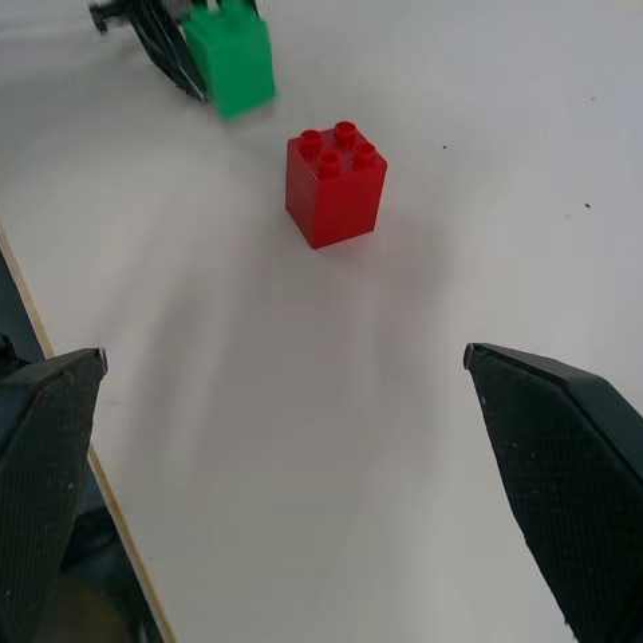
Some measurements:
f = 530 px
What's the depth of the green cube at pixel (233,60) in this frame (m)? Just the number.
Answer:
0.261
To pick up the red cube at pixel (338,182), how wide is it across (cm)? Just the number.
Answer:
4.2
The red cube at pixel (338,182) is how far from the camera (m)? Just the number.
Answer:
0.204
